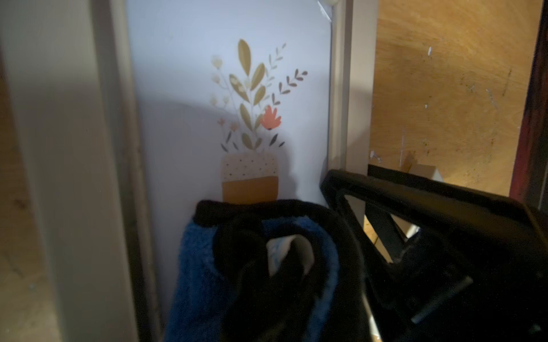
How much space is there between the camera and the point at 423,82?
0.177 m

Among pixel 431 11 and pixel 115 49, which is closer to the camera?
pixel 115 49

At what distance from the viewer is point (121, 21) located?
0.061m

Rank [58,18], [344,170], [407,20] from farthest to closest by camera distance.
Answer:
1. [407,20]
2. [344,170]
3. [58,18]

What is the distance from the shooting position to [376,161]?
0.159 metres

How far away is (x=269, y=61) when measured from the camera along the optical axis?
9.2 centimetres

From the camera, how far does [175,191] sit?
0.079 metres

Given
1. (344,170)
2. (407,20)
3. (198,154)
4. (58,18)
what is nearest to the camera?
(58,18)

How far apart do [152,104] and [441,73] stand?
25.1 centimetres

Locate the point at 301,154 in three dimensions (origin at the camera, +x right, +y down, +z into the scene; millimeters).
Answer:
(14, -9, 110)

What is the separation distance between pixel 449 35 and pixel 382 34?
0.108 meters

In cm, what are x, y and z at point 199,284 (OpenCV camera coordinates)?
(-2.8, 3.8, 6.8)

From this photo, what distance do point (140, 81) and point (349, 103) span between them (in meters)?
0.099

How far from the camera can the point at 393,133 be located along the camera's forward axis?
0.165 m

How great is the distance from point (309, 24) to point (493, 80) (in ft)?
1.083

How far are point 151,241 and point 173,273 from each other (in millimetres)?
17

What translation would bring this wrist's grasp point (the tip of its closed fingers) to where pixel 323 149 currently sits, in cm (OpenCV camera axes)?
(2.8, -6.3, 2.2)

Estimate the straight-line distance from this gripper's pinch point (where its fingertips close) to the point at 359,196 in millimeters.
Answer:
58

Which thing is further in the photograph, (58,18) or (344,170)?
(344,170)

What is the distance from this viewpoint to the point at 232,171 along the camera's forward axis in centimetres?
9.0

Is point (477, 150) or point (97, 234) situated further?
point (477, 150)

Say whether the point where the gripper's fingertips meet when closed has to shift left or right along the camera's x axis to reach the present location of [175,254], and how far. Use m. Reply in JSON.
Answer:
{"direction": "left", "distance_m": 0.044}

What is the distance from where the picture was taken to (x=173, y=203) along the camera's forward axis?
0.079m

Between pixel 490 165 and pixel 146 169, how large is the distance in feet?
1.510

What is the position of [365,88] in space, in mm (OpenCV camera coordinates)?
(52, -46, 113)

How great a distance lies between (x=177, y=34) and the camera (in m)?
0.071

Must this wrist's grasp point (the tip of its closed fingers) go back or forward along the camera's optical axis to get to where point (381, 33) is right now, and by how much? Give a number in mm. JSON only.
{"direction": "forward", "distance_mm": 45}
